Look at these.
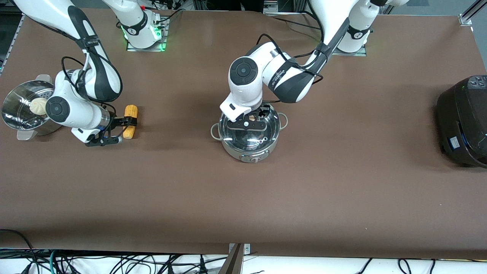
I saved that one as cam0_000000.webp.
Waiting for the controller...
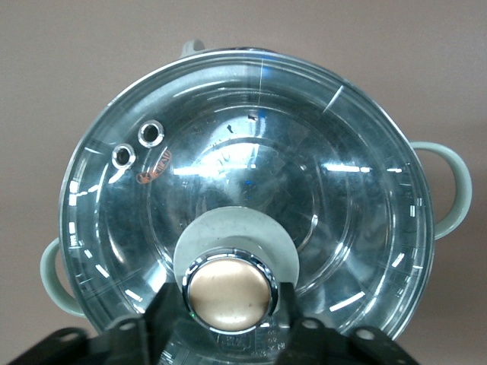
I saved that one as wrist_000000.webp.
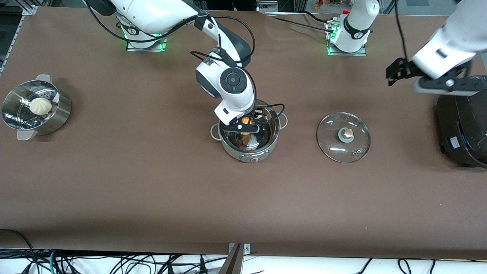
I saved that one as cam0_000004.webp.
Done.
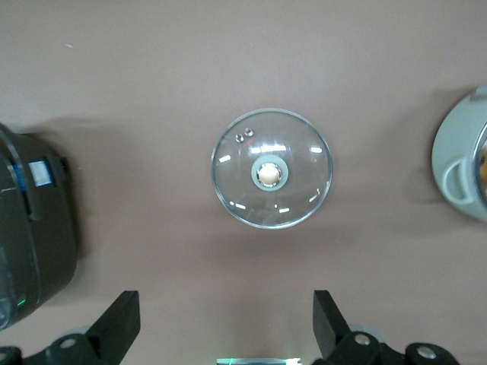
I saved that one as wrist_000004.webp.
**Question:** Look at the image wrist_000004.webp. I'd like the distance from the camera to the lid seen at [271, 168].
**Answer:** Maybe 54.2 cm.

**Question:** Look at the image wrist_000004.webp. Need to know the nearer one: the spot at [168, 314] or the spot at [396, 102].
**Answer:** Should be the spot at [396, 102].

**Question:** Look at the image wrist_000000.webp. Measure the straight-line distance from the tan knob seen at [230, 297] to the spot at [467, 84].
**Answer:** Around 31.3 cm, point to point.

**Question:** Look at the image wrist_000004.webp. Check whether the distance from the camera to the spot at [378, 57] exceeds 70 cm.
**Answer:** Nope.

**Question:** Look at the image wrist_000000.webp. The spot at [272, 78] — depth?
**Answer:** The spot at [272, 78] sits about 17.3 cm away.

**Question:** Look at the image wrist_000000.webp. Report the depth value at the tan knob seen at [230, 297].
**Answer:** I'd say 13.6 cm.

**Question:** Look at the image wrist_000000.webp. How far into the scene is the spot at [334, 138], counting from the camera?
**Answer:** It's roughly 18.7 cm from the lens.

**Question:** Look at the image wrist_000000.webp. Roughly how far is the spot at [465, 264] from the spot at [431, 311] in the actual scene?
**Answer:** 6.7 cm or so.

